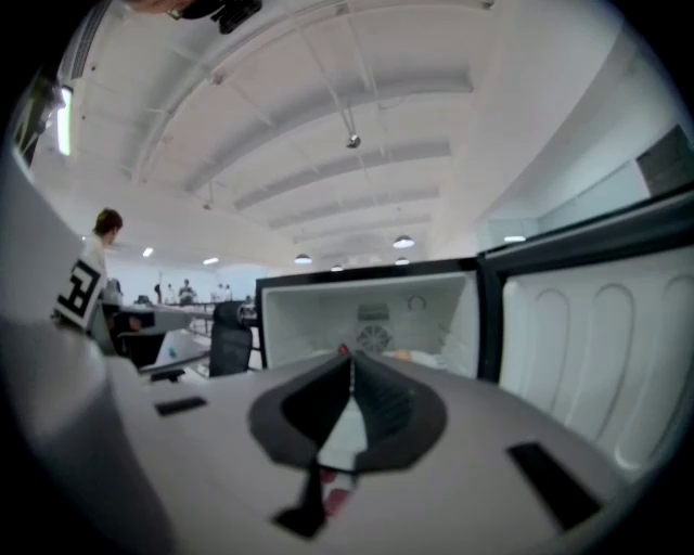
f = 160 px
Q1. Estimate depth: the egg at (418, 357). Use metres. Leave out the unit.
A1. 0.373

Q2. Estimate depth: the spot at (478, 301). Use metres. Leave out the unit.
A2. 0.194

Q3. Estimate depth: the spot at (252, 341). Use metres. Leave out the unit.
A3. 0.741

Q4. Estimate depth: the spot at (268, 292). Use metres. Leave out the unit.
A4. 0.298

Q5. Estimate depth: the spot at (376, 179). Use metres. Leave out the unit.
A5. 3.195

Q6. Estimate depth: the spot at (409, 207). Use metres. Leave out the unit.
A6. 3.875

